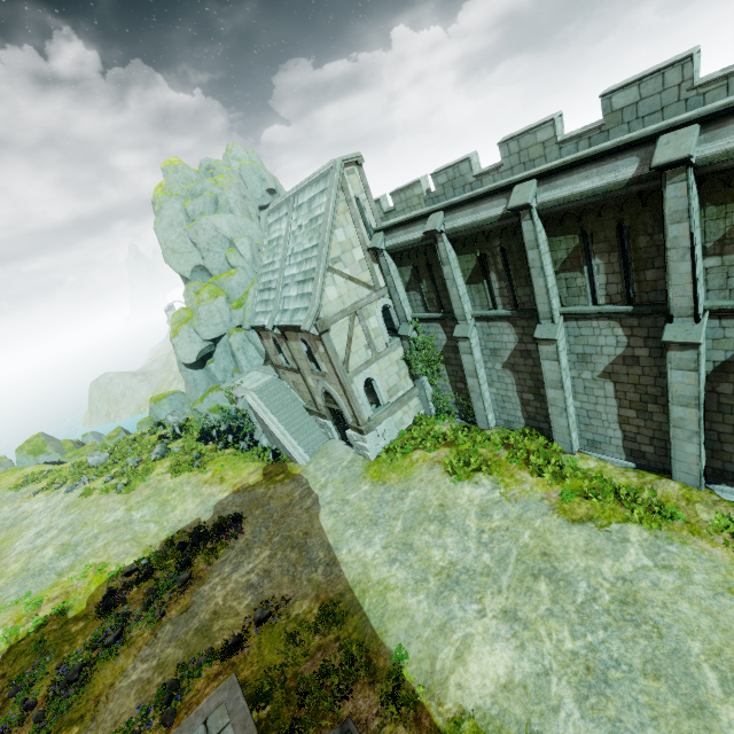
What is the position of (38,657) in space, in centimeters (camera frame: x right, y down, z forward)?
(-1326, 1173, 1481)

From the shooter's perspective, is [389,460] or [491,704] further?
[389,460]

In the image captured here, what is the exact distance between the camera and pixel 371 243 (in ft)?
56.8

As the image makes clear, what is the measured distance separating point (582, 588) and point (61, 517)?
93.6 ft

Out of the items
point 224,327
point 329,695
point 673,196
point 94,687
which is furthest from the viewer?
point 224,327

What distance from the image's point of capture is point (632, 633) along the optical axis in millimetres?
8430

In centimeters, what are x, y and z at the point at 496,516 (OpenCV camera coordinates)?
(447, 518, 1270)

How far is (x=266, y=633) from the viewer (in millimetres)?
12195

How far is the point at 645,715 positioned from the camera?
285 inches

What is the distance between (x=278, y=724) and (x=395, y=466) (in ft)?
32.3

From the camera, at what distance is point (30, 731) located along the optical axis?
12.1 metres

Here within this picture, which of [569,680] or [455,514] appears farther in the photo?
[455,514]

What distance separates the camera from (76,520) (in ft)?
72.5

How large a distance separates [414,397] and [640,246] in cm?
1205

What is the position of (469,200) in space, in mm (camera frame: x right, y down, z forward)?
(3610, -5868, 12906)

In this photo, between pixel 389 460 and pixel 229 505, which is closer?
pixel 389 460

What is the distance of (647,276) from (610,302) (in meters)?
1.21

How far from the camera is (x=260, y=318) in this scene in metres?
21.4

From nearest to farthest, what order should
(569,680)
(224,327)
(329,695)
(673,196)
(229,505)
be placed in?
(569,680)
(673,196)
(329,695)
(229,505)
(224,327)

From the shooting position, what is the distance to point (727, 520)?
33.6 feet

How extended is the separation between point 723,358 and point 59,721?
906 inches

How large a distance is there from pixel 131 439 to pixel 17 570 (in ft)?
41.6

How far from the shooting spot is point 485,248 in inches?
535
